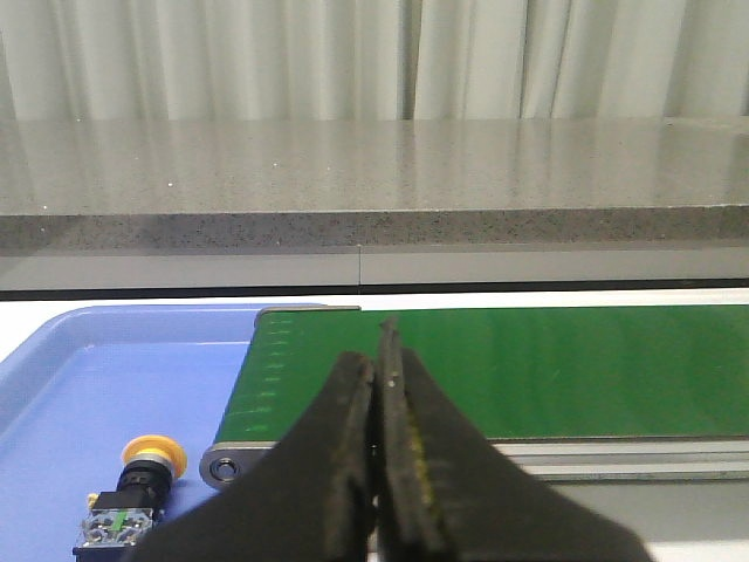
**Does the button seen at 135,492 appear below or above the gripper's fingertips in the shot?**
Below.

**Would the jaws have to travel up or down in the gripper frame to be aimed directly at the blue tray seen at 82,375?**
Down.

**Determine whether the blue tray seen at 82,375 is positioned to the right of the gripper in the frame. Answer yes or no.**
No.

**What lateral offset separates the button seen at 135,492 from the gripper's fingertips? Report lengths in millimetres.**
Left 125 mm.

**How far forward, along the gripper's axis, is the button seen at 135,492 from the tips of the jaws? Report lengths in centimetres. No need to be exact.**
15 cm.

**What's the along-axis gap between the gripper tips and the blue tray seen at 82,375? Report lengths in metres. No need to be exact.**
0.31 m.

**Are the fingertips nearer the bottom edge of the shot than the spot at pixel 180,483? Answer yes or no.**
No.

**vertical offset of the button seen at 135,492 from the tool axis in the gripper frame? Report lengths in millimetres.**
Down 153 mm.

